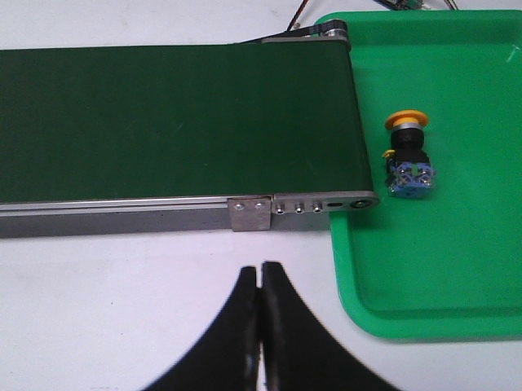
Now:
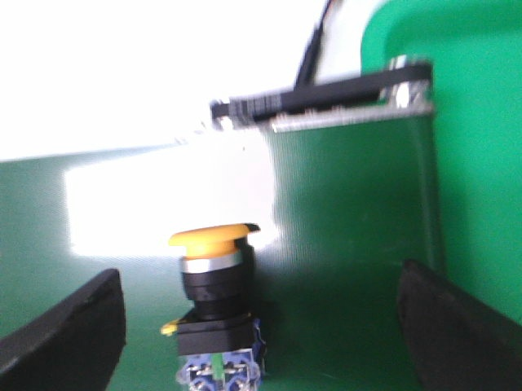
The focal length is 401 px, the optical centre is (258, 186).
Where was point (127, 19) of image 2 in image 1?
[161, 16]
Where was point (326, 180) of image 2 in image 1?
[288, 65]
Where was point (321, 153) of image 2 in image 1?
[285, 52]
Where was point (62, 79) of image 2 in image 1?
[112, 43]
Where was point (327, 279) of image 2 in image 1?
[288, 112]
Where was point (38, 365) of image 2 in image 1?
on the gripper
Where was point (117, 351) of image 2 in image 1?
on the gripper
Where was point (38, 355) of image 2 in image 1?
on the gripper
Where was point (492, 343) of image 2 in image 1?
on the gripper
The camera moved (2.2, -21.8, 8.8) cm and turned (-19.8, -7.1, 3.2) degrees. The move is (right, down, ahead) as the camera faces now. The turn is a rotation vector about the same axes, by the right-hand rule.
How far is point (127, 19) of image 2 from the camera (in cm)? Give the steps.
Same point in image 1: (161, 16)
Lens distortion: small
With the camera's turn undone = (161, 16) rotated by (19.8, 7.1, -3.2) degrees = (180, -170)
Disparity in y = -170 − 19 = -189 px
Pixels from centre = -170 − 186 = -356 px
Depth = (focal length × move down − pixels from centre × move ahead) / disparity = (401 × (-21.8) − (-356) × 8.8) / (-189) = (-8741.8 − (-3132.8)) / (-189) = -5609 / (-189) = 29.7 cm
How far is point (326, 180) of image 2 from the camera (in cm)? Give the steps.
Same point in image 1: (288, 65)
Lens distortion: small
With the camera's turn undone = (288, 65) rotated by (19.8, 7.1, -3.2) degrees = (337, -120)
Disparity in y = -120 − 180 = -300 px
Pixels from centre = -120 − 186 = -306 px
Depth = (focal length × move down − pixels from centre × move ahead) / disparity = (401 × (-21.8) − (-306) × 8.8) / (-300) = (-8741.8 − (-2692.8)) / (-300) = -6049 / (-300) = 20.2 cm
